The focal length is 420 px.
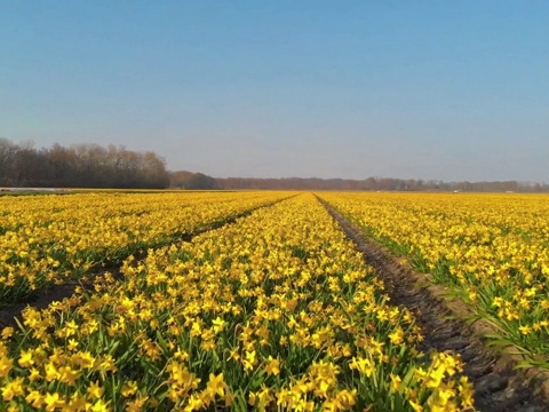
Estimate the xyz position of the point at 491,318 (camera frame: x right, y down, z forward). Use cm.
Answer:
(322, 167, 617)

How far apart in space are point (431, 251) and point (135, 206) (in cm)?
2269

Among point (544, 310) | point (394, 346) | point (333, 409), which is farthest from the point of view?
point (544, 310)

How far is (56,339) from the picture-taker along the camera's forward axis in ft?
15.2

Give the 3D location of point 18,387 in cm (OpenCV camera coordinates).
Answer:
(-147, 105, 249)

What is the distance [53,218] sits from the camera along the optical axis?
59.8 ft

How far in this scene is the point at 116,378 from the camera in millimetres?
3758

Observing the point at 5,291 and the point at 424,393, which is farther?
the point at 5,291

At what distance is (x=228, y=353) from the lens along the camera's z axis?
4.07 metres

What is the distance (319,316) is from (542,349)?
276 centimetres

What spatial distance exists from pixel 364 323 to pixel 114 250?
8180 mm

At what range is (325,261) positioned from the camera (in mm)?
8315

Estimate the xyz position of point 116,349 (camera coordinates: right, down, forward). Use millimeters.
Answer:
(-1539, 1399, 4170)

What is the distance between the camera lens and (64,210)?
2328cm

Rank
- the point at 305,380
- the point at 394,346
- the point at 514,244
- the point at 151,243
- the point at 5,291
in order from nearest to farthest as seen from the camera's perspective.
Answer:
the point at 305,380
the point at 394,346
the point at 5,291
the point at 514,244
the point at 151,243

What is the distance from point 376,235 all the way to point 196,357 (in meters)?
13.1

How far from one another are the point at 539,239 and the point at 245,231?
30.8 ft

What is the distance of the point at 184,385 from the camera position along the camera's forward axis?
8.99 ft

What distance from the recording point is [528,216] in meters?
23.4

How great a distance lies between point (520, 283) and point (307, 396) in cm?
565

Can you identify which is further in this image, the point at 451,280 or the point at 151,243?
the point at 151,243

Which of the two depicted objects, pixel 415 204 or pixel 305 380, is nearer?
pixel 305 380

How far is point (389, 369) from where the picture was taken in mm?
3784
